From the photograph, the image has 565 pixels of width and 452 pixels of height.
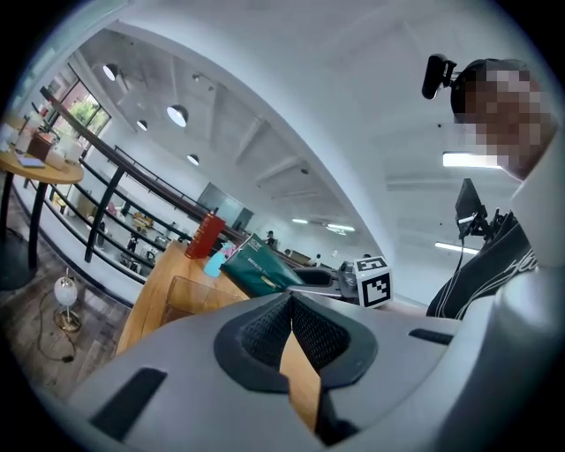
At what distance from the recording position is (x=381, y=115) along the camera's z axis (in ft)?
5.272

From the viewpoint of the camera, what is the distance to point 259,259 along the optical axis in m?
0.239

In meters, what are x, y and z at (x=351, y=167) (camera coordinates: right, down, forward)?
(1.013, -0.941, 1.921)

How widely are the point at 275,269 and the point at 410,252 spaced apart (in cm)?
560.5

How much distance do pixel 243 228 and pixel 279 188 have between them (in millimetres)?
2827

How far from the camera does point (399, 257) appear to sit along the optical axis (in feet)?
12.859

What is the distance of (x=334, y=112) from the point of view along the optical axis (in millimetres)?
1594

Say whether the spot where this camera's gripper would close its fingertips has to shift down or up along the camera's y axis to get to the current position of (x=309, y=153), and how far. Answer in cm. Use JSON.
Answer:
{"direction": "up", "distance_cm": 93.3}

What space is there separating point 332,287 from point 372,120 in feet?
9.558

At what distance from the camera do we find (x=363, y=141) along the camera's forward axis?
204.0 cm

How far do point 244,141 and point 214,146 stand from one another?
1.973 m

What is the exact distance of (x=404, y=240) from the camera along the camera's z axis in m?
3.920

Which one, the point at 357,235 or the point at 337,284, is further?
the point at 357,235

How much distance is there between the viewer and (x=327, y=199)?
4762 millimetres

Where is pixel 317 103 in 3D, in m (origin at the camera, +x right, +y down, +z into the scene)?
(0.394, -1.661, 1.416)

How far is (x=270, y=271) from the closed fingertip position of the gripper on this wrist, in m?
0.136

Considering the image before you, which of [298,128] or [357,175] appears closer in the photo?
[298,128]

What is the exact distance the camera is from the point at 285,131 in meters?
1.320

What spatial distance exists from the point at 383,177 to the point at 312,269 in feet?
11.049

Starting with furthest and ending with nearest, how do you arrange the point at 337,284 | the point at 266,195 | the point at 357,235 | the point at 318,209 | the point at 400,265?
the point at 266,195 → the point at 318,209 → the point at 357,235 → the point at 400,265 → the point at 337,284

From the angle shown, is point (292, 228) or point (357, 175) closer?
point (357, 175)

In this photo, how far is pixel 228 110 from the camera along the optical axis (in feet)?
9.935

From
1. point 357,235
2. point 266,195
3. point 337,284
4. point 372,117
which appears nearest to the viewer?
point 337,284

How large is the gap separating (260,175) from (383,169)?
4865 millimetres

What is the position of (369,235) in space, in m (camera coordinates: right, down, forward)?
(1.717, 0.195, 2.580)

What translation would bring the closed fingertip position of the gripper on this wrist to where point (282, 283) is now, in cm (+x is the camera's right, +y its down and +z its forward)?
(-1.8, 5.3, 12.3)

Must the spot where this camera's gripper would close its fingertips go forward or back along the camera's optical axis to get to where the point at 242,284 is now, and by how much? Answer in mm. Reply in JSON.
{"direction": "forward", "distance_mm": 114}
